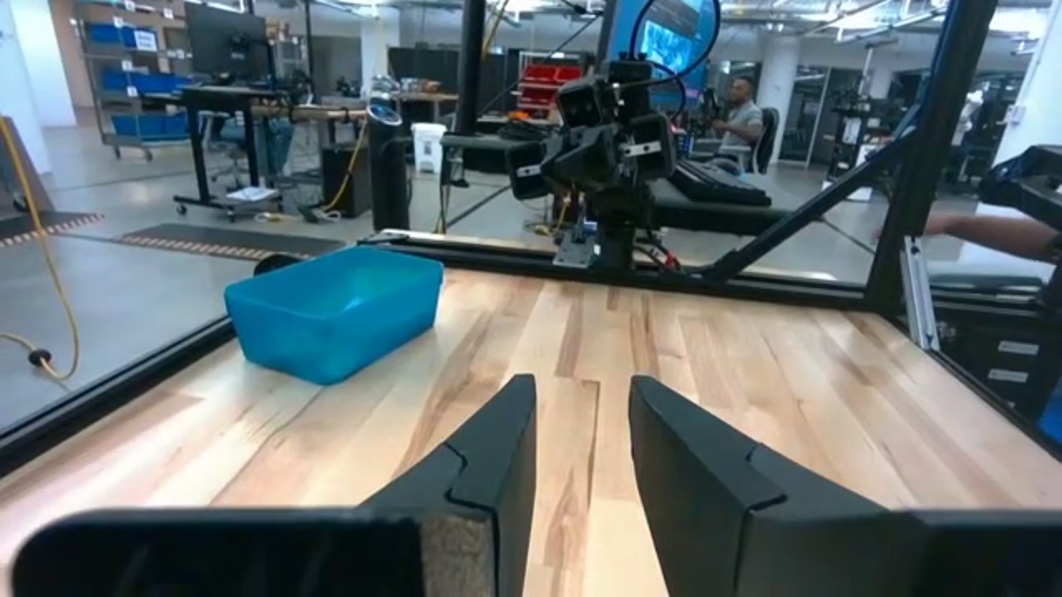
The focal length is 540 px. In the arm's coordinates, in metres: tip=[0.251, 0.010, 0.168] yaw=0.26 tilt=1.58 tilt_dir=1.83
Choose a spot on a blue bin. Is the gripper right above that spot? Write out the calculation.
Blue bin: pixel (307, 320)
Spot straight below the gripper: below the image
Gap right in the image: about -0.189 m
Gap up in the image: about 0.308 m
Image right, in the arm's axes = (cos(yaw), sin(yaw)) = (cos(0.26), sin(0.26)) = (0.966, 0.257)
Image up, in the arm's axes = (-sin(yaw), cos(yaw)) = (-0.257, 0.966)
Move = gap right * image right + gap up * image up = -0.189 * (0.966, 0.257) + 0.308 * (-0.257, 0.966) = (-0.262, 0.249) m
Goal = tip + move = (0.251, 0.010) + (-0.262, 0.249) = (-0.011, 0.259) m
Distance to move = sqrt((-0.262)^2 + 0.249^2) = 0.361 m
Lined up (within 0.02 m)? 0.361 >= 0.02, so no
